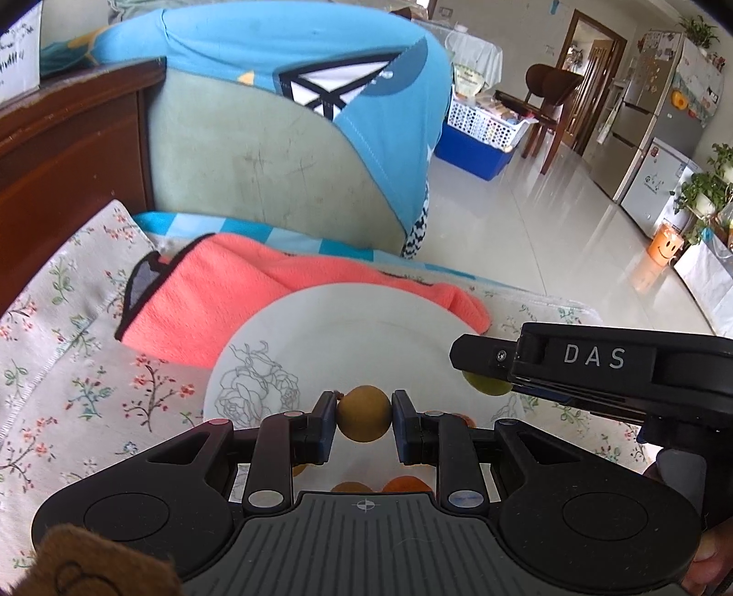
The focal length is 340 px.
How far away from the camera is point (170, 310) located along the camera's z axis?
203 millimetres

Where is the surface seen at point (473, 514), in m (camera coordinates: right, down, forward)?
(0.021, 0.039, 0.057)

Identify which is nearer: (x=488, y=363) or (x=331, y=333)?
(x=488, y=363)

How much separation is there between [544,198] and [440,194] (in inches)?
31.52

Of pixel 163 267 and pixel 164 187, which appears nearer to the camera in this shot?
pixel 163 267

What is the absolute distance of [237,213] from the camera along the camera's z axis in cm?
35.5

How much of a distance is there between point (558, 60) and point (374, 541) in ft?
16.55

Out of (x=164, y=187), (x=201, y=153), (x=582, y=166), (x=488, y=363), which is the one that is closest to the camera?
(x=488, y=363)

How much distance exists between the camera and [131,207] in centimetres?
30.6

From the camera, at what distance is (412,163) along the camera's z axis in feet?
0.97

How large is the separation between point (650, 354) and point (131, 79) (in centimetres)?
40.1

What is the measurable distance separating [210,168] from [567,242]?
4.823 feet

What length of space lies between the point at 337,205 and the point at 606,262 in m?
1.55

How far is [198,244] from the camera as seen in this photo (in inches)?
9.40

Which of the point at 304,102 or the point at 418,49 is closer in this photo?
the point at 418,49

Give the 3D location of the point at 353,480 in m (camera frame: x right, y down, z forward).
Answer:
(-0.008, 0.091, 0.176)

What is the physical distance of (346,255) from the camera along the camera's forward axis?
13.33 inches

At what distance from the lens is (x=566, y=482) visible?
59 millimetres

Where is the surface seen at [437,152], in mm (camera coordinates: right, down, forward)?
(366, -853, 1607)

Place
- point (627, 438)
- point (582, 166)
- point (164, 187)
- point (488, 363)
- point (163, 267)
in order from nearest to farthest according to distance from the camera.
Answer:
1. point (488, 363)
2. point (163, 267)
3. point (627, 438)
4. point (164, 187)
5. point (582, 166)

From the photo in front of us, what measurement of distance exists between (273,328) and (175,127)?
0.878ft

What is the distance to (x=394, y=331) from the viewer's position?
249mm

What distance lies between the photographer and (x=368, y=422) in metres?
0.14
